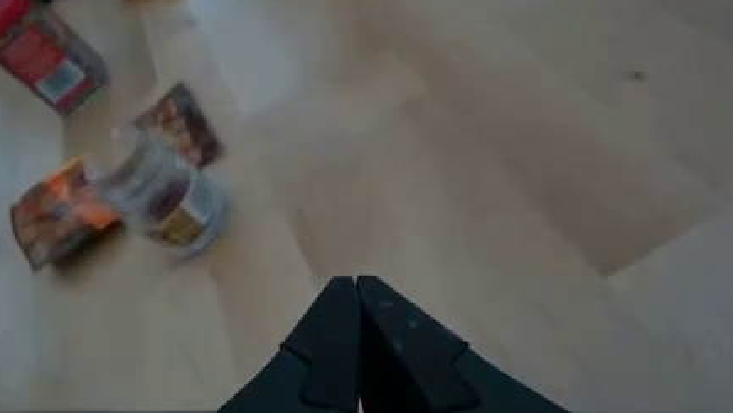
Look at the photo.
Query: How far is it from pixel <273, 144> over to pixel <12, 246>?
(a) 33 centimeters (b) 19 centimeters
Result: (b)
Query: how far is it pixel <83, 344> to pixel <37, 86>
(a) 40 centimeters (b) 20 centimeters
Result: (b)
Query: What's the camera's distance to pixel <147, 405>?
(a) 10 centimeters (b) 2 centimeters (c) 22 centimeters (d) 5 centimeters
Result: (c)
